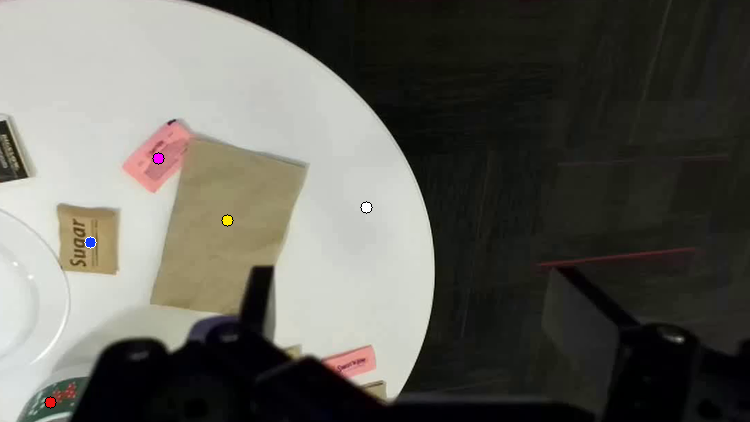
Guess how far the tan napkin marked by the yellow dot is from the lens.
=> About 46.0cm.
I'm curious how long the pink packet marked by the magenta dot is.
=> About 6.2cm.
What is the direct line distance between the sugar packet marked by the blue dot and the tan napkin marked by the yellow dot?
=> About 12.0cm.
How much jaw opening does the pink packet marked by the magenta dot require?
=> About 3.5cm.
